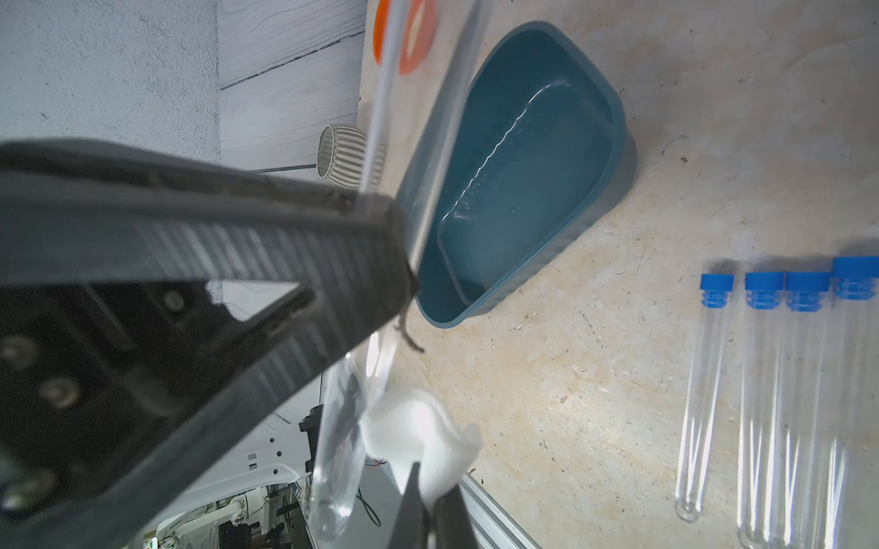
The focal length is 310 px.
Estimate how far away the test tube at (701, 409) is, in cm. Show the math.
True span ≈ 16.2 cm
Opposite edges: (687, 522), (718, 274)
Span in the image = sqrt((718 - 687)^2 + (522 - 274)^2) = 250 px
Distance = focal length * true span / span in the image = 310 * 16.2 / 250 = 20.1 cm
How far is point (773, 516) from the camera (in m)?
0.183
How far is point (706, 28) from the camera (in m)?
0.204
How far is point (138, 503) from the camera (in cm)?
5.0
